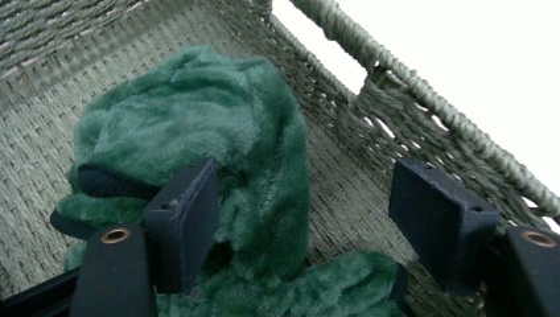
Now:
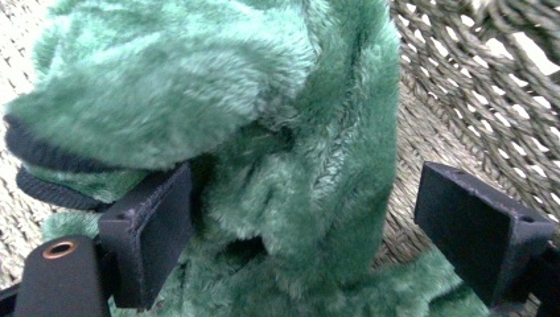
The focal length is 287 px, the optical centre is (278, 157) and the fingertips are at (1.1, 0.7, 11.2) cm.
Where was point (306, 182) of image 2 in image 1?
[256, 204]
